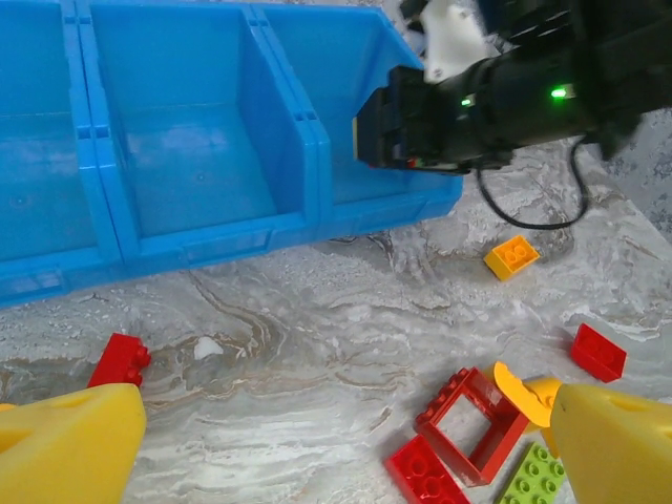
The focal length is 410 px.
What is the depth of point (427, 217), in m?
0.409
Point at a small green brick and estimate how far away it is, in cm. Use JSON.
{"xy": [536, 483], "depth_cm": 31.4}
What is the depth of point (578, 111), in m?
0.201
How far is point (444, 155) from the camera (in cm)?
28.4
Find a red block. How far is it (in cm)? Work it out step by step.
Position in the image: (595, 354)
Opposite edges: (587, 370), (608, 340)
Apparent span = sqrt((608 - 587)^2 + (370 - 340)^2) = 37 px
Real span: about 3.5 cm
Distance from the camera = focal length * real span / apparent span = 410 * 3.5 / 37 = 38.8 cm
